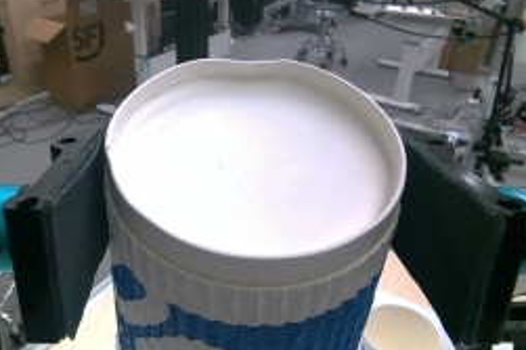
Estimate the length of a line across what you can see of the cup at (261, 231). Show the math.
Real span ≈ 5.2 cm
Opposite edges: (110, 231), (395, 231)
Span in the image = 395 − 110 = 285 px
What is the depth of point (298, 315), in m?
0.08
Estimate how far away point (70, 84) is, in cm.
259.1
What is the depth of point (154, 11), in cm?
227.9
